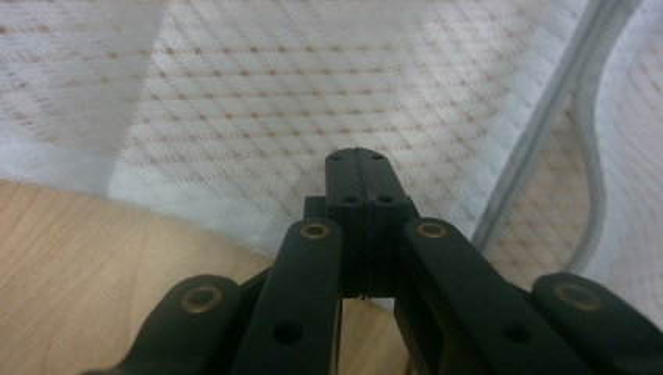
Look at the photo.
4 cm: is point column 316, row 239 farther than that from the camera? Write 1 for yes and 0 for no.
1
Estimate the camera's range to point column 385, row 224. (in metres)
roughly 0.083 m
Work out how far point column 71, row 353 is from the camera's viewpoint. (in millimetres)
roughly 106 mm
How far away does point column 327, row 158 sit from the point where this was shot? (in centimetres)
roughly 10.6 cm
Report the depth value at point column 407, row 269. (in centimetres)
roughly 7.5 cm
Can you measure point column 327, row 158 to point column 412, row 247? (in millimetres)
roughly 44 mm
